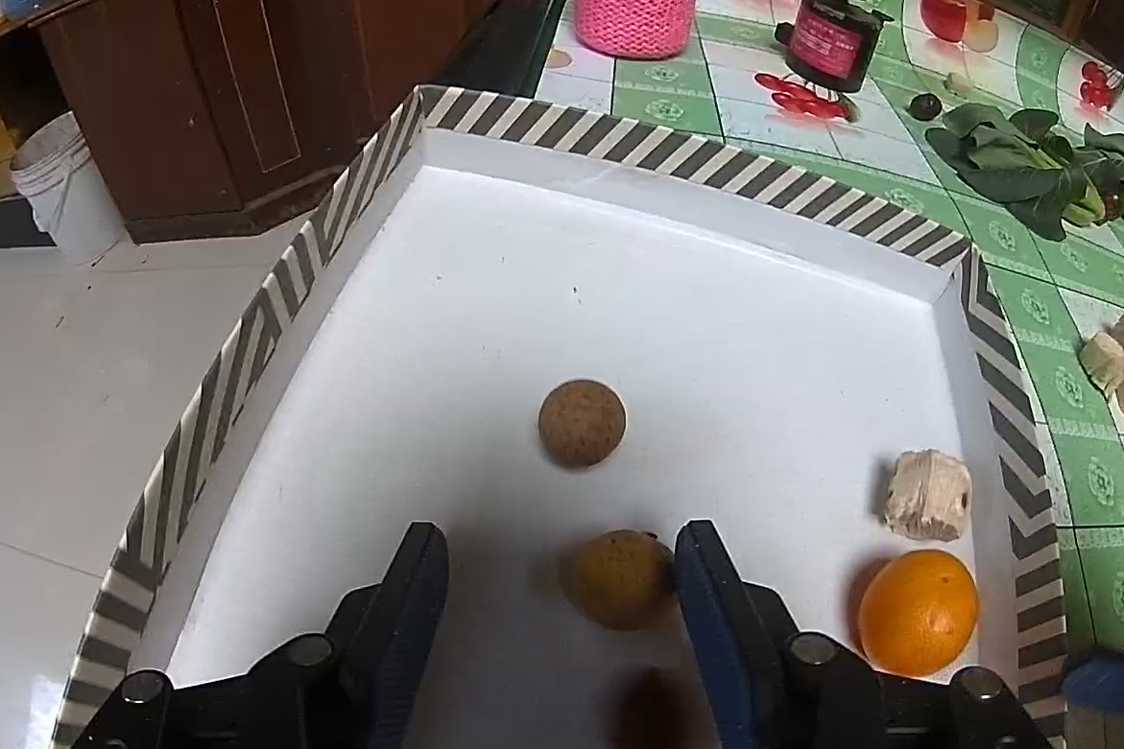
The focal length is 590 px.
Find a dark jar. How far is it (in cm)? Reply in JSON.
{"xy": [830, 42], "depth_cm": 30.5}
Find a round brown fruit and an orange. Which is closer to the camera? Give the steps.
Round brown fruit: pixel (580, 423), depth ≈ 14.4 cm
Orange: pixel (916, 622), depth ≈ 11.4 cm
Depths: 11.4 < 14.4
Closer: orange
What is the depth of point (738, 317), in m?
0.19
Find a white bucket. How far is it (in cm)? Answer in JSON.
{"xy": [89, 211], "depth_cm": 116.8}
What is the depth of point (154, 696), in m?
0.06
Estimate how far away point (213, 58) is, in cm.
94.3
